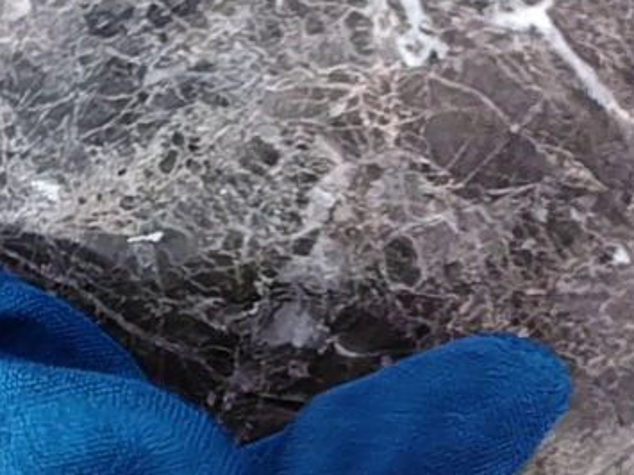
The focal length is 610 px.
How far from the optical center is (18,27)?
0.461ft

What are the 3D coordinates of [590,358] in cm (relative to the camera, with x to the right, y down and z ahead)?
(6.4, 2.8, 13.2)

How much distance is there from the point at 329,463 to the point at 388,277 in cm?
4.8

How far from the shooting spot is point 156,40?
138mm

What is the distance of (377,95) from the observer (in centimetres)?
13.4

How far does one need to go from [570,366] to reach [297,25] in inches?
3.95

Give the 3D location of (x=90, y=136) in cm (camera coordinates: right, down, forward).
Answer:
(-5.5, -2.5, 14.0)

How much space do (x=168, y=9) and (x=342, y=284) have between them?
0.077 m

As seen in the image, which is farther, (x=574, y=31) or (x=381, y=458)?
(x=574, y=31)

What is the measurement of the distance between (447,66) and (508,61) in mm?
14

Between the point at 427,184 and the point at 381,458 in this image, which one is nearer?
the point at 381,458

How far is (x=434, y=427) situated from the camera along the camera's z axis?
0.341 feet

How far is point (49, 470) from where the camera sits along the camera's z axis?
92 mm

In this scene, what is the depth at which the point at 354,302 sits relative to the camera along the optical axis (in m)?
0.136

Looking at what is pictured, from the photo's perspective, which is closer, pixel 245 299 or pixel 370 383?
pixel 370 383

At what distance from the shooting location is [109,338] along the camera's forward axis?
0.133 m

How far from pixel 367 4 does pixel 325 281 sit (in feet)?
0.209

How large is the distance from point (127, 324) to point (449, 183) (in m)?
0.081

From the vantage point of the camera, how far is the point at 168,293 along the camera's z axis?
13.9cm

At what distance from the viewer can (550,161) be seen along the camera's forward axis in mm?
132

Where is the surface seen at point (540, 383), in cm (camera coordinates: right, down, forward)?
(4.4, 2.8, 11.3)
